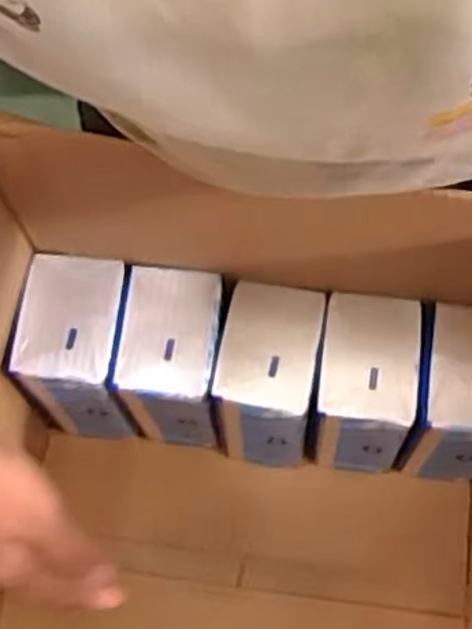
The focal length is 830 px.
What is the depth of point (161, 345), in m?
0.579
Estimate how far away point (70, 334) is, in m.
0.566
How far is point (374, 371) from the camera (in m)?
0.565
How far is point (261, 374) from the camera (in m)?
0.576
